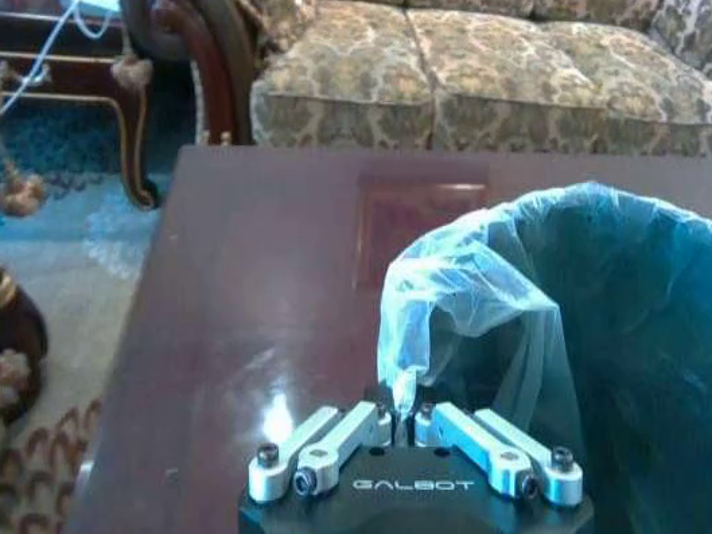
foreground pick, the surface at 638,499 vs the surface at 347,435	the surface at 347,435
distance from camera to the surface at 591,375	265 millimetres
the surface at 388,54 z-depth	1308 millimetres
3D distance between the surface at 347,435 and the surface at 388,54	1280 millimetres
Distance (the surface at 596,31, the surface at 74,252)	1926 millimetres
range to the surface at 596,31	1622 millimetres
